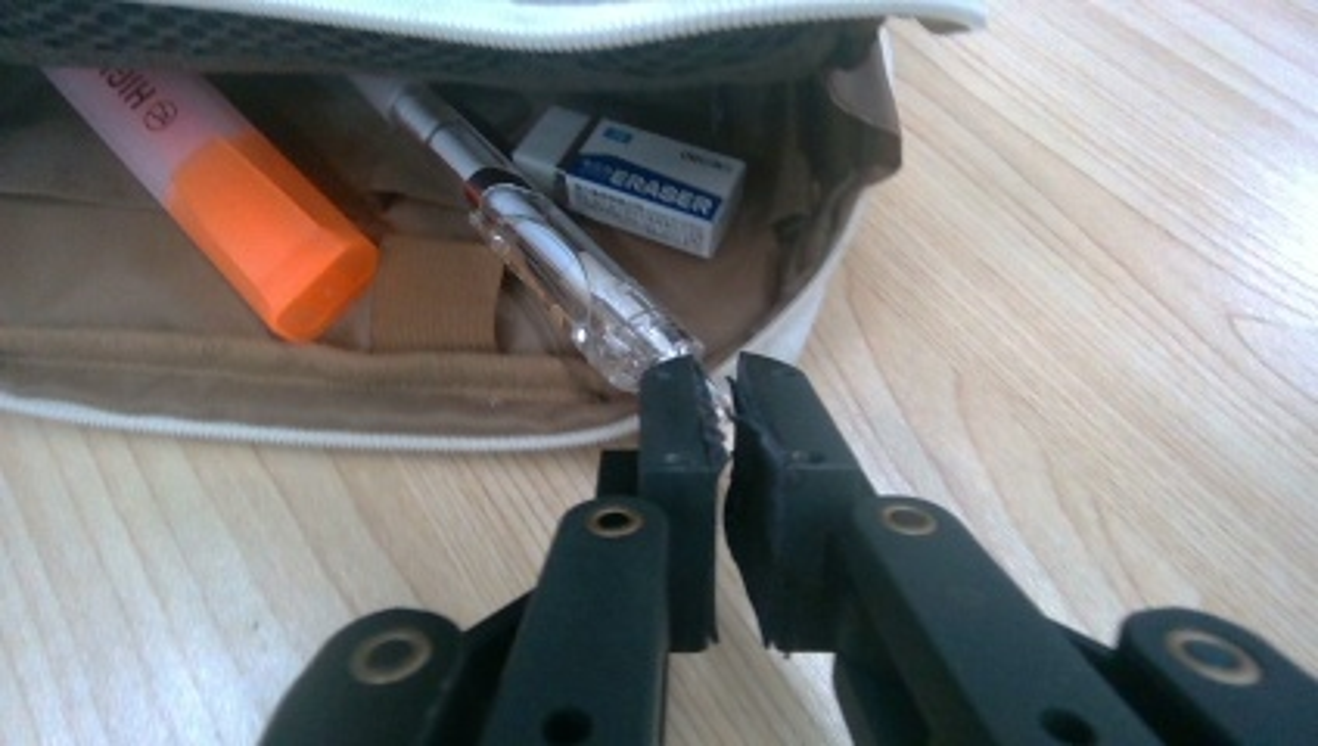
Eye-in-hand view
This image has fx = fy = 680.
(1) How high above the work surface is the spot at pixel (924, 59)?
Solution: 0.0 centimetres
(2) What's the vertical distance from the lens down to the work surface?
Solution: 12.4 centimetres
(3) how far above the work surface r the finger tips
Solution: 1.8 centimetres
